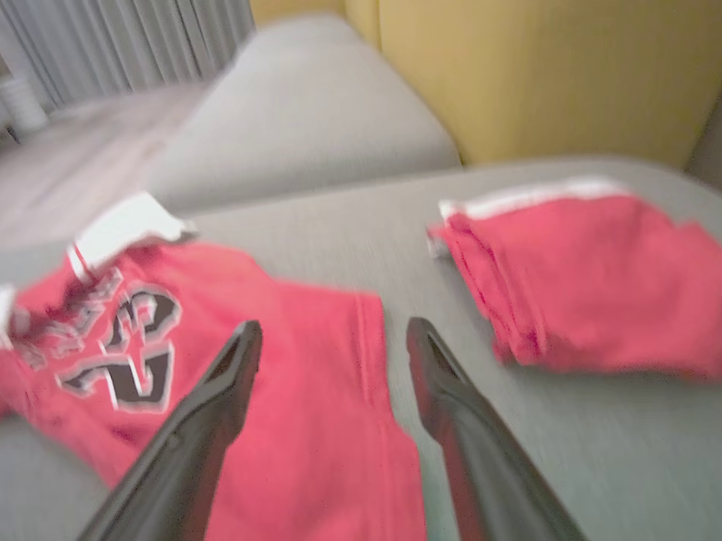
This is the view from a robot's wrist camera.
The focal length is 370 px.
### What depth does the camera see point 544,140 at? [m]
0.551 m.

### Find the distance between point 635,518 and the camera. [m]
0.160 m.

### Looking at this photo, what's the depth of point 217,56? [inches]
124.5 in.

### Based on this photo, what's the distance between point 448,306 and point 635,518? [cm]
14.4 cm.

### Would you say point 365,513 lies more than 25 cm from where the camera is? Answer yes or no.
No.

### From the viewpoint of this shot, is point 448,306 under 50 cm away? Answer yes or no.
Yes.

